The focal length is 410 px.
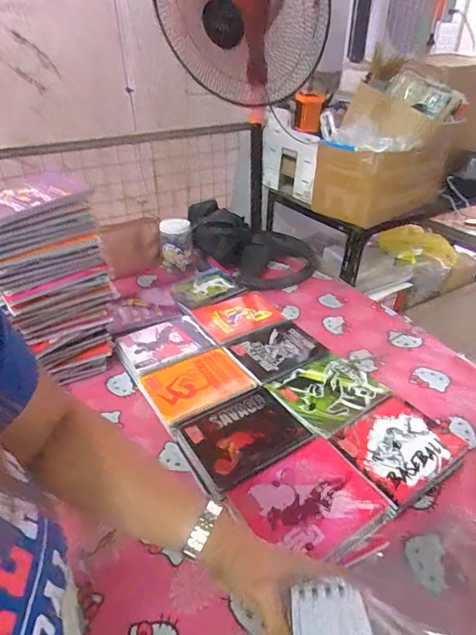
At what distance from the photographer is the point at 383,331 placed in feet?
3.56

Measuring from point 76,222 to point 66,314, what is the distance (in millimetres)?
193

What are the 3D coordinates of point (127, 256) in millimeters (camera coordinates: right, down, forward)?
(-351, -194, 1318)

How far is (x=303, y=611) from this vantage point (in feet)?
1.12

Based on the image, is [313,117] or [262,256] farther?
[262,256]

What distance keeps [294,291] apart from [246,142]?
0.51 meters

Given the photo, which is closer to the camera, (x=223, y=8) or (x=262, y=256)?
(x=223, y=8)

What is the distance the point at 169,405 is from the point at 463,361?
689 millimetres

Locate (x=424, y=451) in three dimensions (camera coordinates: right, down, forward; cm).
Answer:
(31.8, 22.9, 70.5)

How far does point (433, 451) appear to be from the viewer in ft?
2.31

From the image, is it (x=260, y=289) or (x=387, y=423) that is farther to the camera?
(x=260, y=289)

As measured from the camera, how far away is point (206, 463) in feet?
2.28

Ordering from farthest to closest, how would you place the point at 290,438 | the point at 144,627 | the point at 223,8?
the point at 223,8 > the point at 290,438 > the point at 144,627

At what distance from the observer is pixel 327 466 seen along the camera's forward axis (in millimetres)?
680

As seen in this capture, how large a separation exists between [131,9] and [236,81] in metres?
1.26

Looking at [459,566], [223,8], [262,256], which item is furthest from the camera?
[262,256]

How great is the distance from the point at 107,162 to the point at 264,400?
35.39 inches

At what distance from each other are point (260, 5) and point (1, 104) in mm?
1448

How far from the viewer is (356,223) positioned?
50.89 inches

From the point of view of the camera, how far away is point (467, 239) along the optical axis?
1.79 meters

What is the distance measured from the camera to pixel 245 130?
1.30 meters

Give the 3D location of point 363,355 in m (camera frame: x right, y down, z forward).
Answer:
(0.300, 0.092, 0.990)

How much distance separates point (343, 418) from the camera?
30.07 inches
